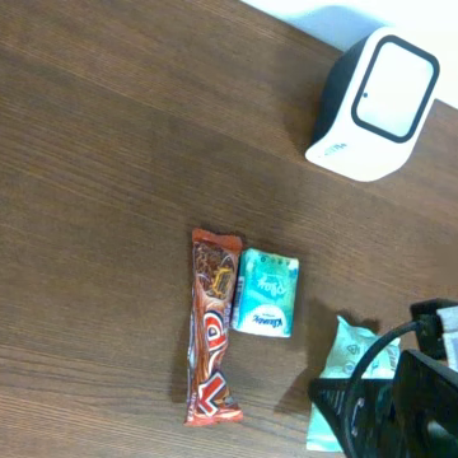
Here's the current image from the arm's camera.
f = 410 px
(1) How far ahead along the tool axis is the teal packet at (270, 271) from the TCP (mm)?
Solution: 255 millimeters
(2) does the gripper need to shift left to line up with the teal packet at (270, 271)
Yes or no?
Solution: no
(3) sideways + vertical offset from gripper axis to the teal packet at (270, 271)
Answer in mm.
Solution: right 71 millimeters, then down 130 millimeters
